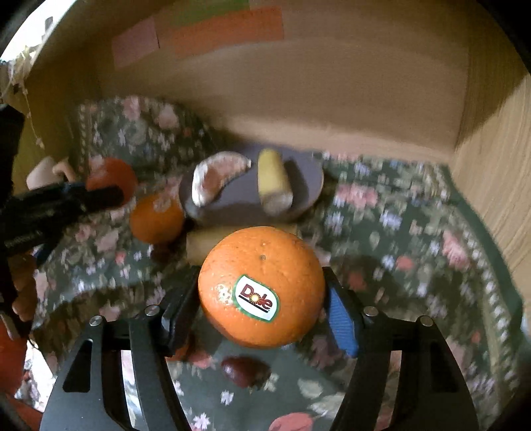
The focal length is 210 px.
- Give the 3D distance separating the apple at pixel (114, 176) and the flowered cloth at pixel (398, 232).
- Roughly 289 millimetres.
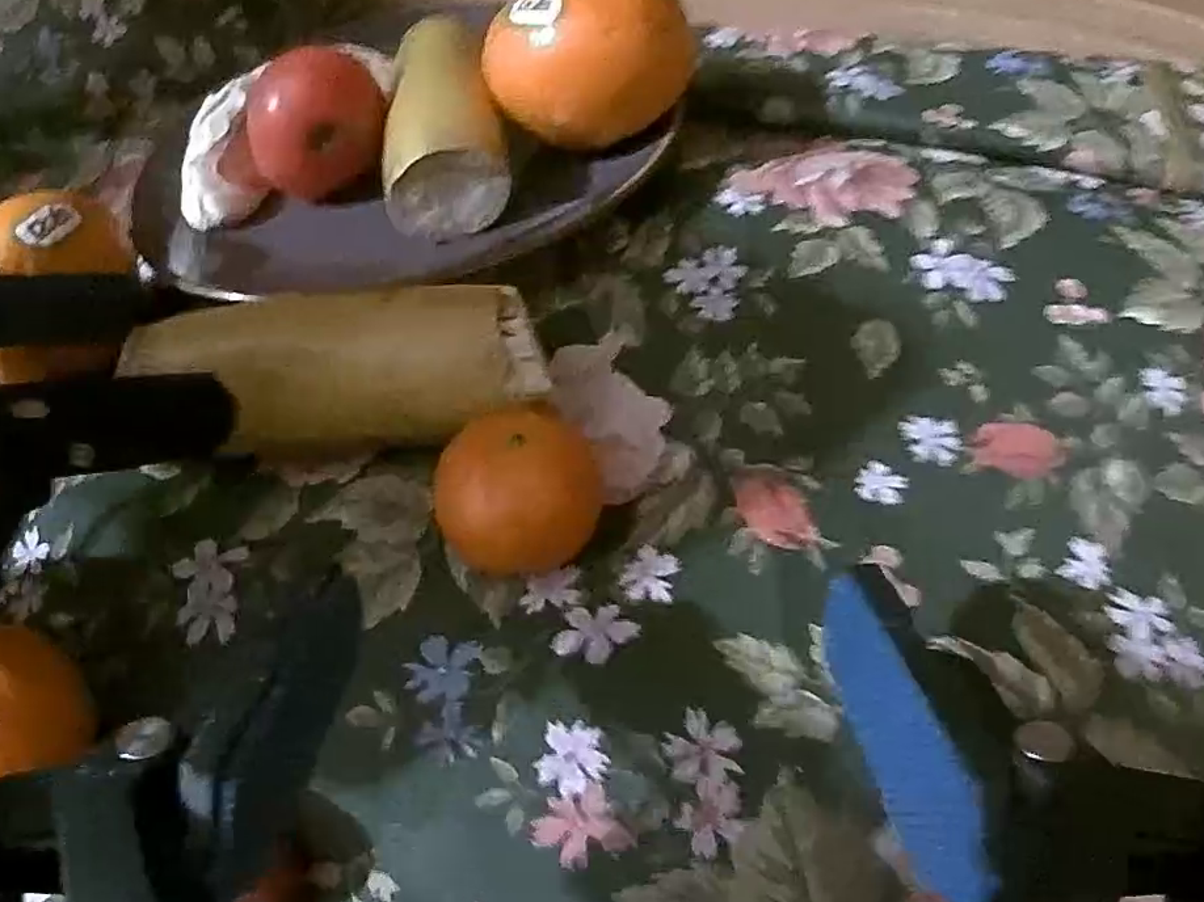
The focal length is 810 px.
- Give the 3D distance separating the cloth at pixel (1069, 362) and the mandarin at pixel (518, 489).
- Roughly 147 millimetres.
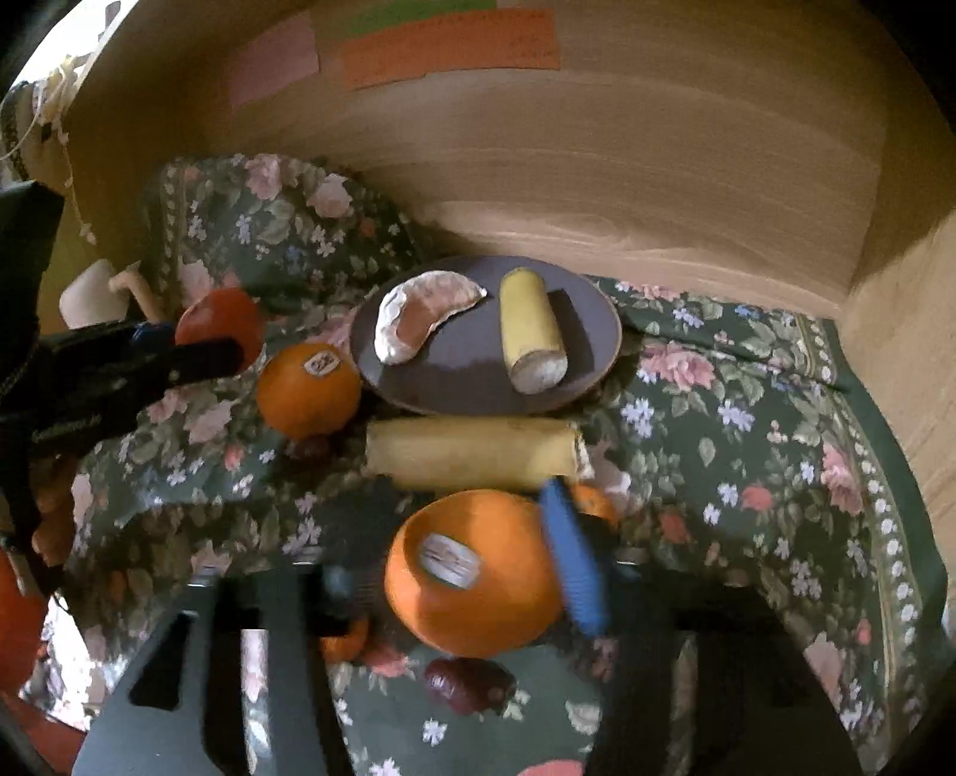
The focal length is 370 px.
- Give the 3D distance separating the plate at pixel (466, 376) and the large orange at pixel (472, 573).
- Roughly 150 millimetres.
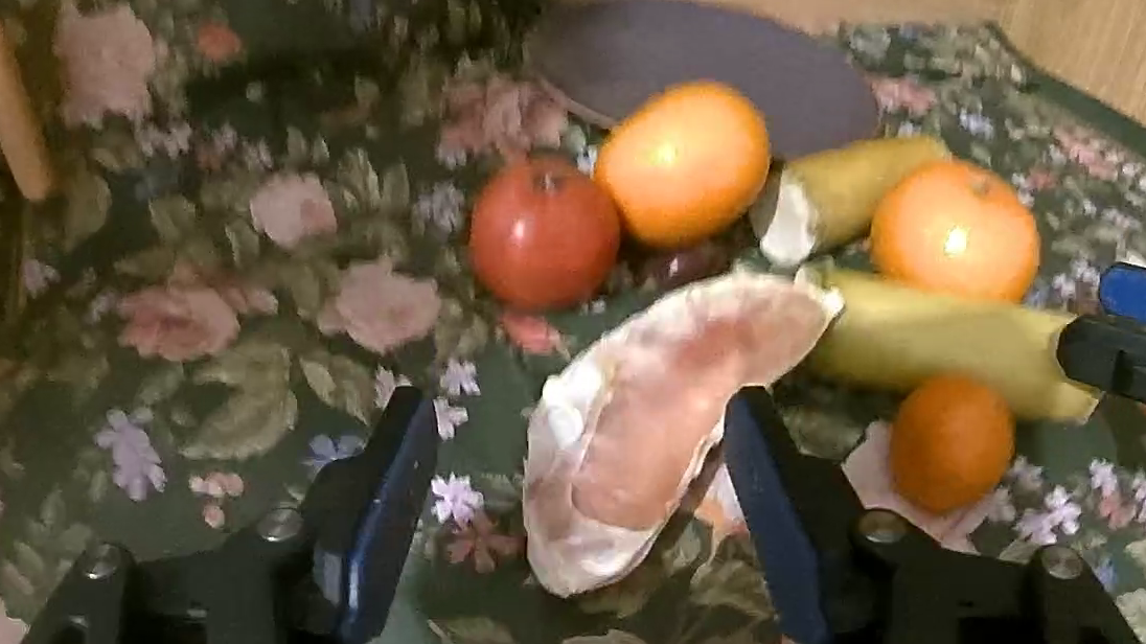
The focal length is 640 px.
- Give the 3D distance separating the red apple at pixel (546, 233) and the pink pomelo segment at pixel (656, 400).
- Roughly 62 millimetres.
